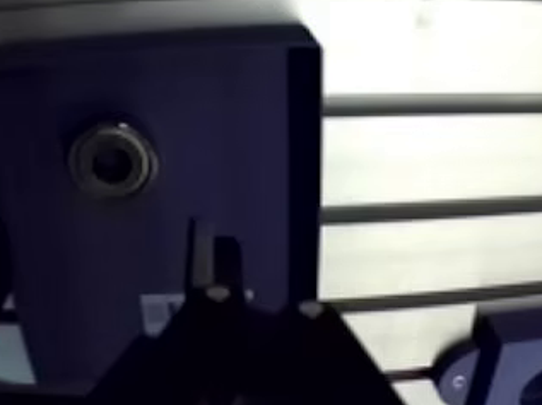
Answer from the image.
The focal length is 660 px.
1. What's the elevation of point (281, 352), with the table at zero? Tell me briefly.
Its height is 14.9 cm.
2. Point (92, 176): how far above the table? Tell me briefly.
Its height is 1.8 cm.
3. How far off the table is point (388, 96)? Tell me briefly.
It's 0.0 cm up.
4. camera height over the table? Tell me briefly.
It's 24.4 cm up.
